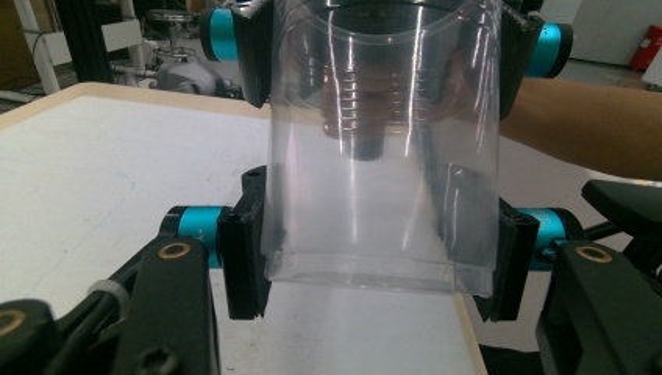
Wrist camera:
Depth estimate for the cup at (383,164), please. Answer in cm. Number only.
7.7
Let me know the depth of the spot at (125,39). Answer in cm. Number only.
232.3
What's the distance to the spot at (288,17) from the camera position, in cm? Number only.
8.3
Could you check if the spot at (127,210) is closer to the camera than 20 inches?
Yes.
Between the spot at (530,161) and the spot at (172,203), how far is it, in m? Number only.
2.247
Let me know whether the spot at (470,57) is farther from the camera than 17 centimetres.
No.
